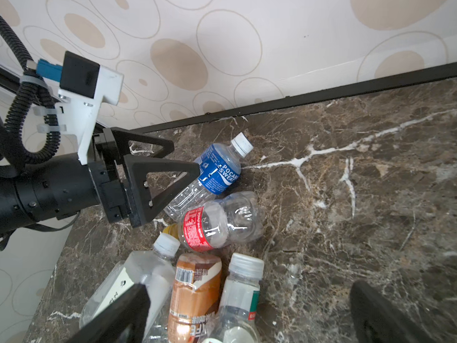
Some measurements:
The bottle @ <219, 163> — depth?
a) 11.7 in b) 8.2 in c) 16.7 in
a
Is the target, the bottle @ <219, 163>, left or right of where the fingers are?
a) left b) right
a
